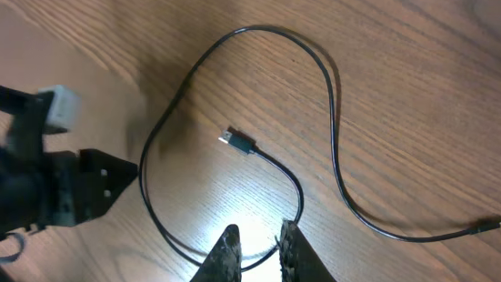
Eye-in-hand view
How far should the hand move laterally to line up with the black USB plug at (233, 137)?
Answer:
Best guess: 2.6 cm left.
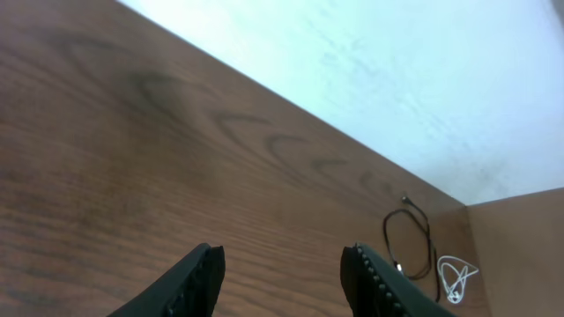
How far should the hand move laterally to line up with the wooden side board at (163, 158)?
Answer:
Best guess: 14.3 cm left.
